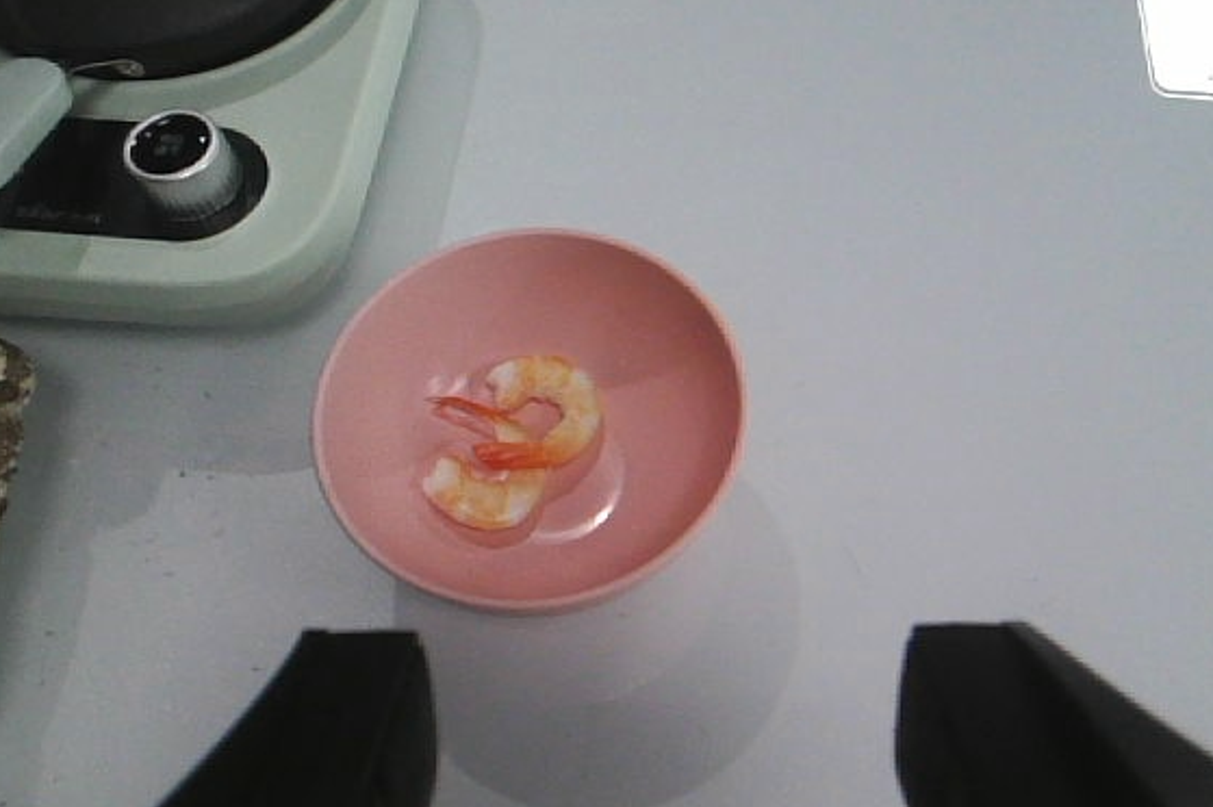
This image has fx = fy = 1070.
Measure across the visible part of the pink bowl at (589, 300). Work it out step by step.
Real size ≈ 13.1 cm
Edges: (313, 420), (743, 420)
Apparent size = 743 − 313 = 430 px
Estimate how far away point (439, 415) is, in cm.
37.3
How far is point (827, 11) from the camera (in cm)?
49.3
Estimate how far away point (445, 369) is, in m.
0.374
